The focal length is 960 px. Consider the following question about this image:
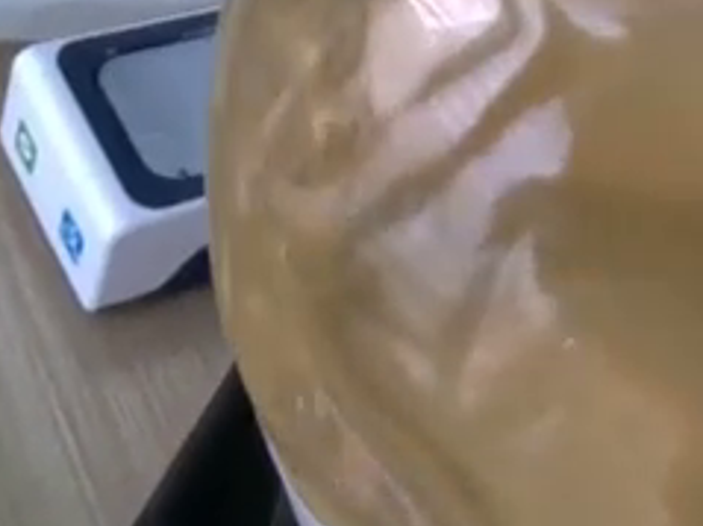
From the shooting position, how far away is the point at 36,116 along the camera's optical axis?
38.6cm

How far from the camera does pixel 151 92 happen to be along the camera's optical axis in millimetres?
397

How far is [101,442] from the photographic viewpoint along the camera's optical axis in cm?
37.2

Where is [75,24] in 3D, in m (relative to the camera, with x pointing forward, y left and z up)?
(0.443, 0.115, 0.102)

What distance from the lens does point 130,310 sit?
40.7cm

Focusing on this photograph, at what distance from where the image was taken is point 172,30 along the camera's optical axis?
41.6 cm

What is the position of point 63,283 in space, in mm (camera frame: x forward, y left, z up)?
(404, 110, -9)

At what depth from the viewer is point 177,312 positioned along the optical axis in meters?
0.41

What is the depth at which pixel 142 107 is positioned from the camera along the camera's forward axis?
0.39 metres

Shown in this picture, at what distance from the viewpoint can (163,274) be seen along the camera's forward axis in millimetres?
397

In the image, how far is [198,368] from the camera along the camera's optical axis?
401 millimetres
